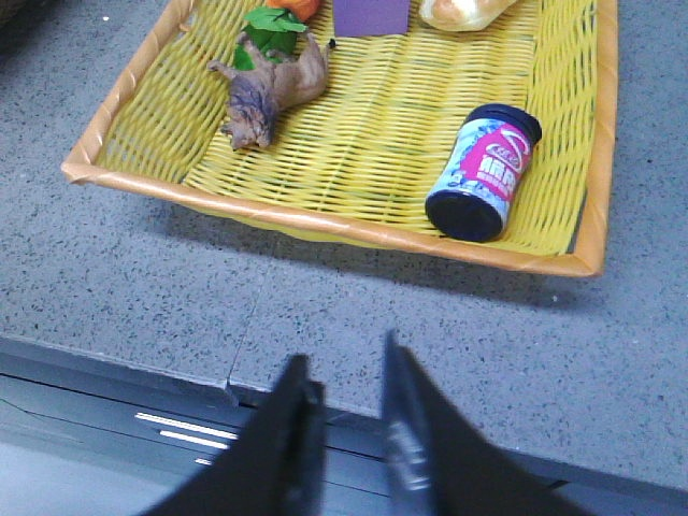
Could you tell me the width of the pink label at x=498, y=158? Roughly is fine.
34 mm
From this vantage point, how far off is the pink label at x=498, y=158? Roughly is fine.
310 mm
